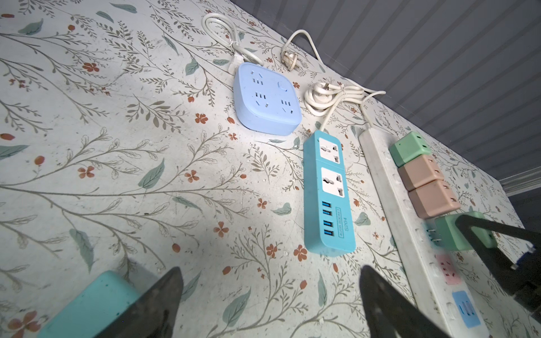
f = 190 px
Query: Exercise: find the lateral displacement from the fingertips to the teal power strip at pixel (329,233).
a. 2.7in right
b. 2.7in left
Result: a.
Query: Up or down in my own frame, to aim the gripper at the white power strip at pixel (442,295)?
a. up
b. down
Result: b.
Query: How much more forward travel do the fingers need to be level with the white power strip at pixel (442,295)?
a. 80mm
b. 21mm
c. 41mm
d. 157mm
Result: a.
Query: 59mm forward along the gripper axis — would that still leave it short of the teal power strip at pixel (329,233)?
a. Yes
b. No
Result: a.
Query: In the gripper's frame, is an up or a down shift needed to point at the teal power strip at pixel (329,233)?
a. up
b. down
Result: b.
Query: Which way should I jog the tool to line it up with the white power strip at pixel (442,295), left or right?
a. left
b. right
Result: b.
